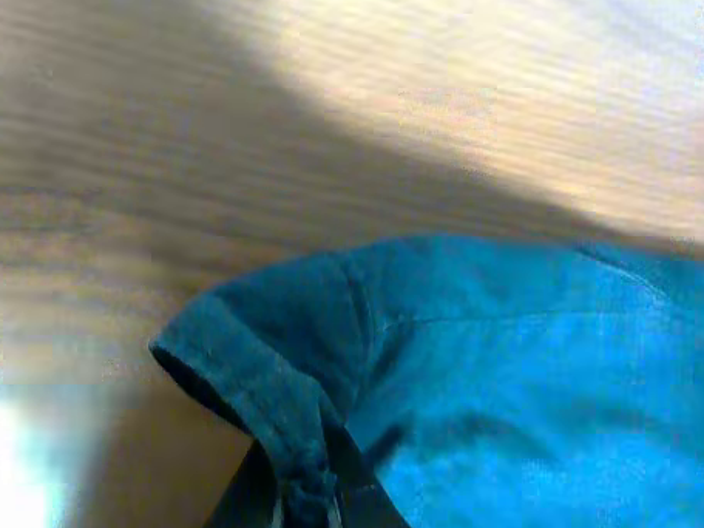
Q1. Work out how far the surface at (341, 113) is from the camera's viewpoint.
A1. roughly 7.9 in

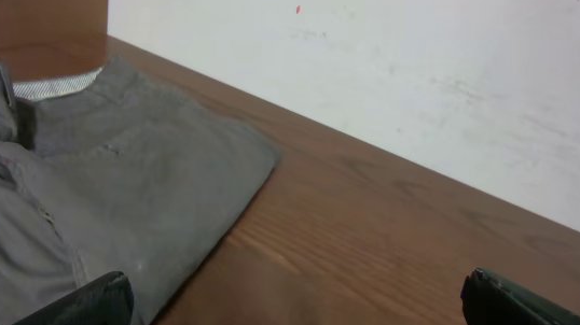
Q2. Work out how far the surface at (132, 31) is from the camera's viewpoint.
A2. roughly 26.9 in

